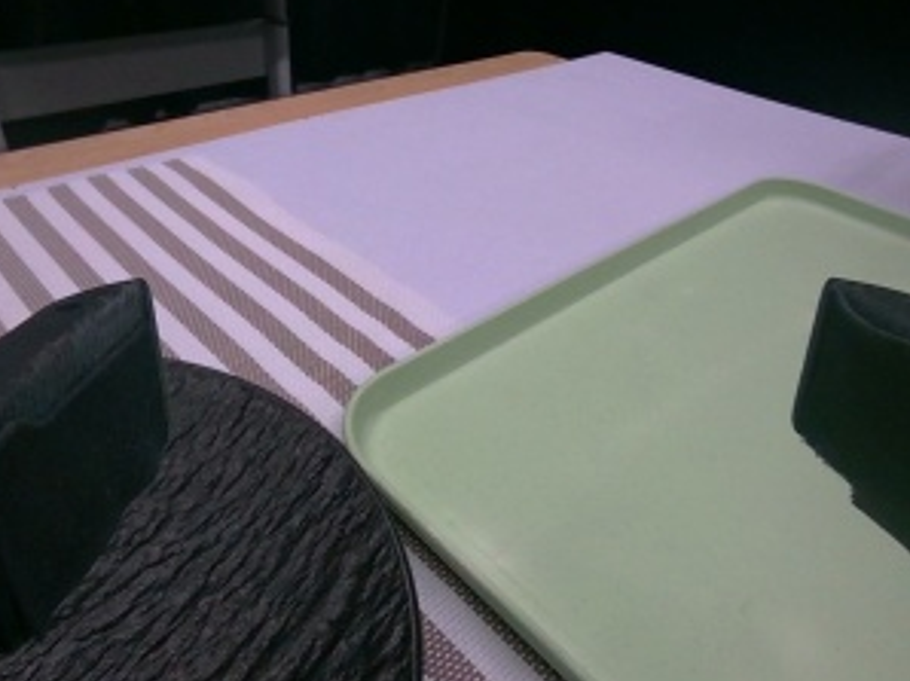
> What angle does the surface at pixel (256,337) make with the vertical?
89°
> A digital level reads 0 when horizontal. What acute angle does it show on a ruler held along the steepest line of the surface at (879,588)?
1°
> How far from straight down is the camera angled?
53°
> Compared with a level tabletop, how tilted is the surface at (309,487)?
16°
